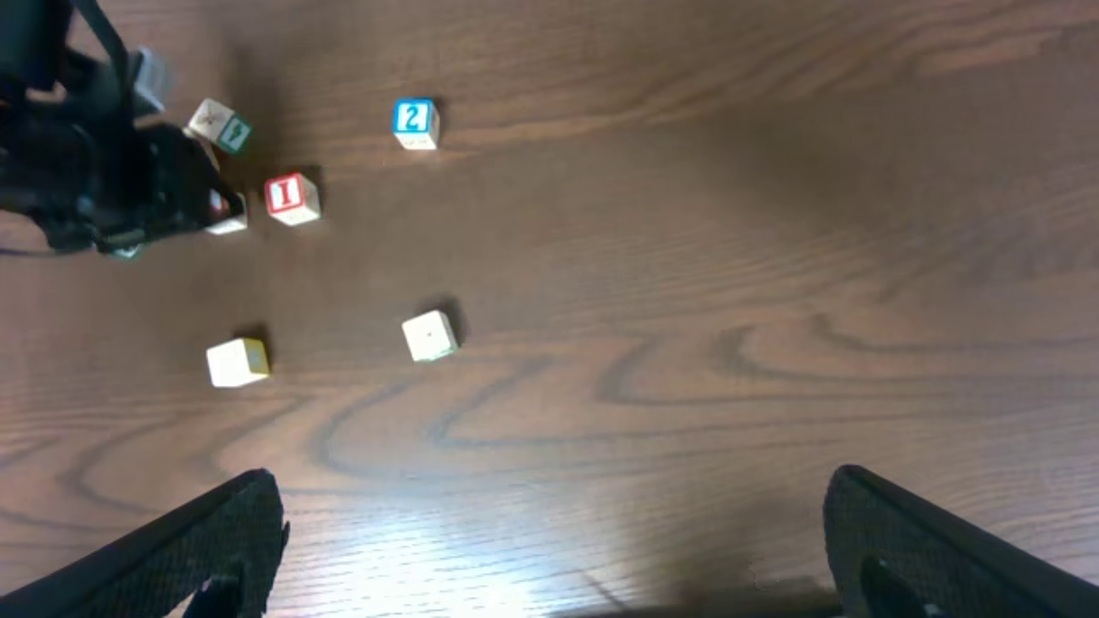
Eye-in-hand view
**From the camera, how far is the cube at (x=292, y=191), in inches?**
17.6 in.

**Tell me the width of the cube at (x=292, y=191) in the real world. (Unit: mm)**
40 mm.

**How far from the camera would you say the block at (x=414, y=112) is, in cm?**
45.0 cm.

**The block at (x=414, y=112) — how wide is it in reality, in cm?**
3.6 cm.

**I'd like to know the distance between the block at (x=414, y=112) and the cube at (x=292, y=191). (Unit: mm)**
117 mm.

